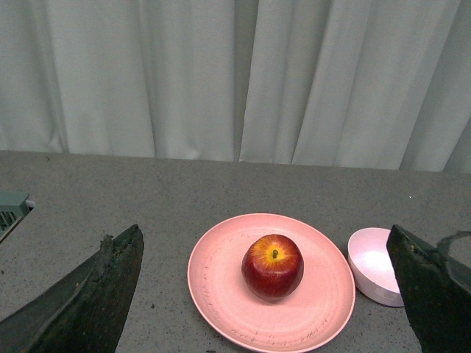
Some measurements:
**Do we move right or left to line up with the plate @ (298, 323)?**
Right

**Am I, at my fingertips, closer than 740 millimeters to the bowl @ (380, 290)?**
Yep

**Say whether the apple is left of the gripper.**
Nope

**In the wrist camera image, does the gripper need to move up or down to point straight at the plate @ (298, 323)?**
Down

**how far forward along the approach axis is the apple relative to the finger tips**
181 millimeters

